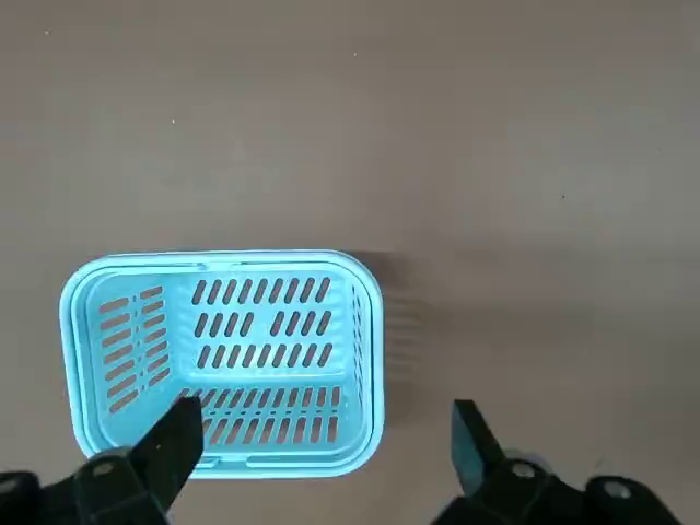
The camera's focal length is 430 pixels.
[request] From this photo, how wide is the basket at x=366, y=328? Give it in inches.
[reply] approx. 12.8 in
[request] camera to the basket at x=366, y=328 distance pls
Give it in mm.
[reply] approx. 428 mm
